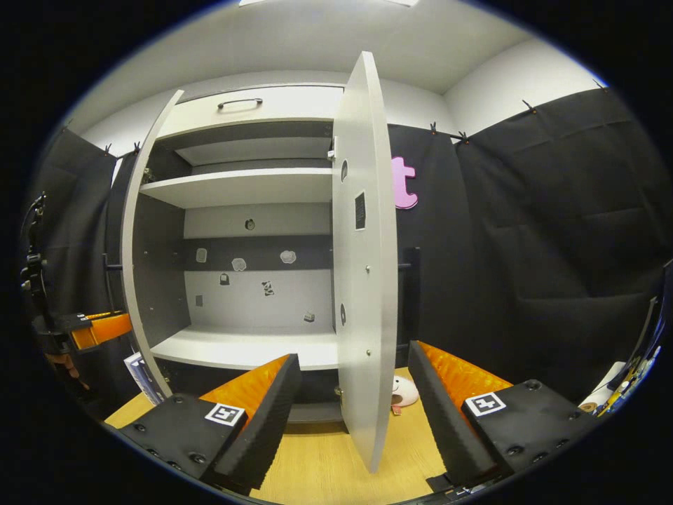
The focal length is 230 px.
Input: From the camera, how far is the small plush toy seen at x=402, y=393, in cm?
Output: 58.4
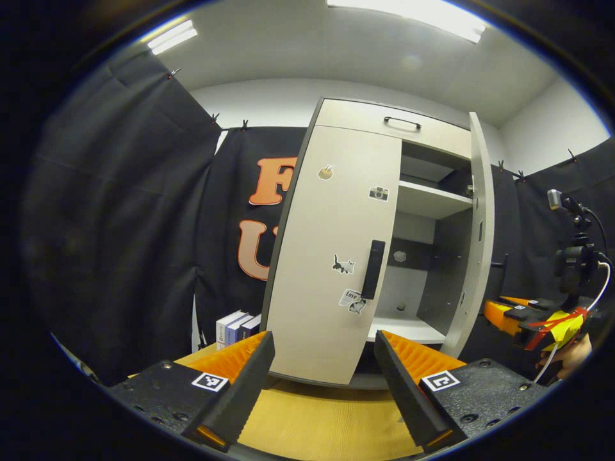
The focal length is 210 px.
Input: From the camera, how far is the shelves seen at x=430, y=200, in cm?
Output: 50.0
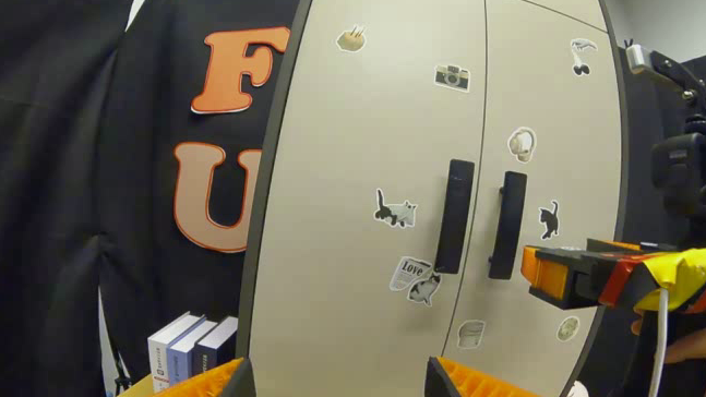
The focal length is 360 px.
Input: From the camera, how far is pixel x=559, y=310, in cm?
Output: 41.9
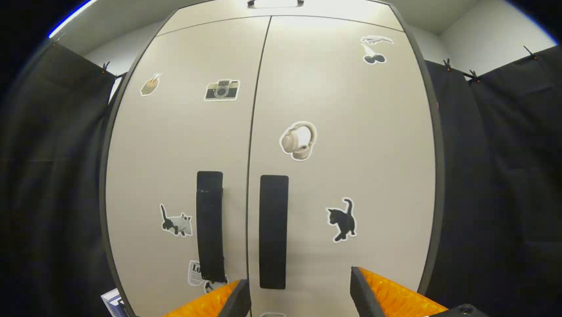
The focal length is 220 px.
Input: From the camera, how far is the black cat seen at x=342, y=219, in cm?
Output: 24.7
